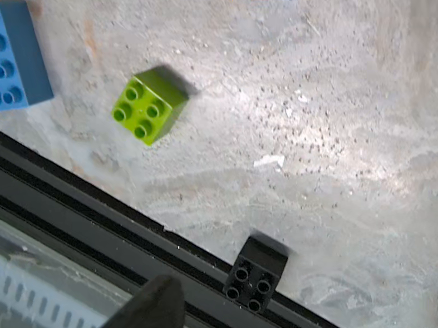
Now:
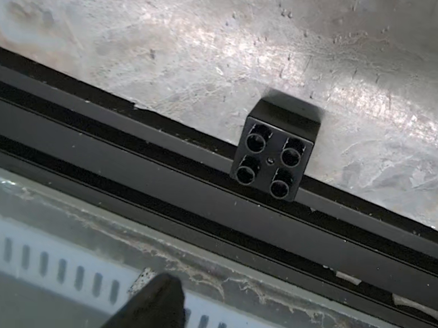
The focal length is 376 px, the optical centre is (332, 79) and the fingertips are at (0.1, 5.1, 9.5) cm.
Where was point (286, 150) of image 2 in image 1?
[261, 281]
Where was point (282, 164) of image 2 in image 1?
[258, 290]
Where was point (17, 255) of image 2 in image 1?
[61, 318]
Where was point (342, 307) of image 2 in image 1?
out of view
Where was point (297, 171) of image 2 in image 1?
[268, 293]
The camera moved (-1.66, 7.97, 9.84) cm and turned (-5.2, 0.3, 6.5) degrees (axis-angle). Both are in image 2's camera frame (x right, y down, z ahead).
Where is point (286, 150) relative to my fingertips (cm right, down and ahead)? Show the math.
In image 1: (261, 281)
Lens distortion: small, but non-square pixels can throw off triangulation
Depth ≈ 17.3 cm
Right of the camera ≈ -2.1 cm
Down from the camera ≈ 3.1 cm
Offset = (right, down, depth) − fingertips = (-2.1, 3.1, 17.3) − (0.1, 5.1, 9.5) = (-2.2, -2.0, 7.8) cm
Between the fingers? no
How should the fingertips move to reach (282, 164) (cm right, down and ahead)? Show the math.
In image 1: (258, 290)
Lens distortion: small, but non-square pixels can throw off triangulation
Depth ≈ 18.1 cm
Right of the camera ≈ -2.4 cm
Down from the camera ≈ 3.9 cm
Offset = (right, down, depth) − fingertips = (-2.4, 3.9, 18.1) − (0.1, 5.1, 9.5) = (-2.5, -1.2, 8.6) cm
Between the fingers? no
